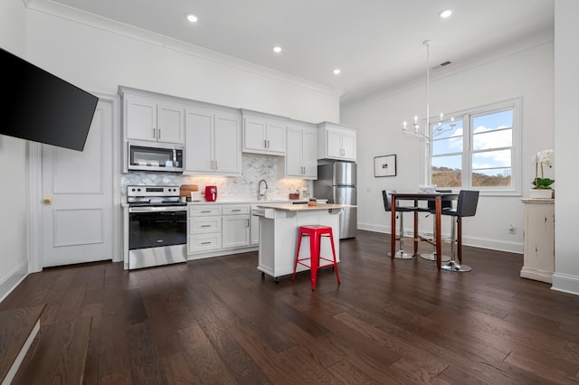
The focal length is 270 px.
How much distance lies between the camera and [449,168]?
5.70m

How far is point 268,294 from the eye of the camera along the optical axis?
9.30ft

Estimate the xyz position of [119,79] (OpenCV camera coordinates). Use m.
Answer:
(-2.57, -1.72, 4.13)

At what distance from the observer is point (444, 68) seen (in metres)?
5.53

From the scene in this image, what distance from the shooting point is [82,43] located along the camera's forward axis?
391 centimetres

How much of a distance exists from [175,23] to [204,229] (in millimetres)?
3125

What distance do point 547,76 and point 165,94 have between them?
6044 millimetres

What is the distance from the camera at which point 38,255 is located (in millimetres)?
3539

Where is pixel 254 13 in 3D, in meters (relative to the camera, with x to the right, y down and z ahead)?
(-0.49, -2.52, 3.83)

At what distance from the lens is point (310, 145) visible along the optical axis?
19.5 feet

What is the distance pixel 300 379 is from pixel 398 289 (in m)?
1.81

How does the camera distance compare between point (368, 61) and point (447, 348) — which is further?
point (368, 61)

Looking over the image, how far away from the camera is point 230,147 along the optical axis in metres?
4.80

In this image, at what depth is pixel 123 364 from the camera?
1684 millimetres

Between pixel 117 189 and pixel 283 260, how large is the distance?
274cm

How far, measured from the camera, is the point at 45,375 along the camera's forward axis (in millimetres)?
1530

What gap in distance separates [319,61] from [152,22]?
2.88m

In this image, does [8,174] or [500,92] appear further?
[500,92]

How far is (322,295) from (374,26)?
3.91 m

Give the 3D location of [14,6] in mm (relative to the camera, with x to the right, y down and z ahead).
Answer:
(-3107, -2097, 3078)

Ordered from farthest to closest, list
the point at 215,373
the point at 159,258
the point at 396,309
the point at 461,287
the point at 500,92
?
the point at 500,92, the point at 159,258, the point at 461,287, the point at 396,309, the point at 215,373

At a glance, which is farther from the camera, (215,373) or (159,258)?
(159,258)

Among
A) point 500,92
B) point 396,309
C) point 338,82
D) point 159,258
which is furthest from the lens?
point 338,82
